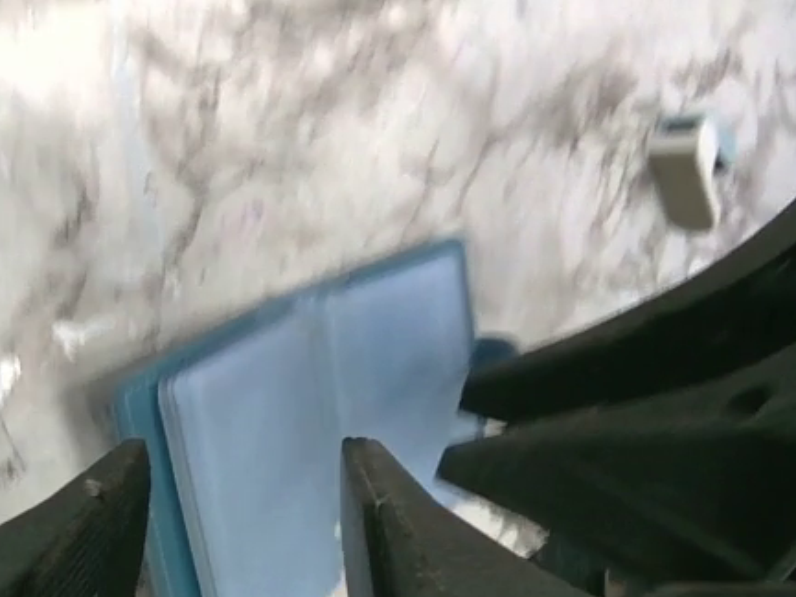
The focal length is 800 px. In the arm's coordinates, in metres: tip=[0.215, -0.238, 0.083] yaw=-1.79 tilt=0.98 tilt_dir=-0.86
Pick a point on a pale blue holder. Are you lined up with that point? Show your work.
Pale blue holder: at (306, 439)
Going straight down, the gripper lands at: (56, 395)
Error right in the image ≈ 0.077 m
Error up in the image ≈ -0.023 m
Image right, in the arm's axes = (cos(yaw), sin(yaw)) = (cos(-1.79), sin(-1.79)) = (-0.217, -0.976)
Image up, in the arm's axes = (-sin(yaw), cos(yaw)) = (0.976, -0.217)
Move = error right * image right + error up * image up = 0.077 * (-0.217, -0.976) + (-0.023) * (0.976, -0.217) = (-0.039, -0.070) m
Target = tip + move = (0.215, -0.238) + (-0.039, -0.070) = (0.176, -0.308) m
Distance to move = sqrt((-0.039)^2 + (-0.070)^2) = 0.080 m
Lined up (within 0.02 m)? 0.080 >= 0.02, so no
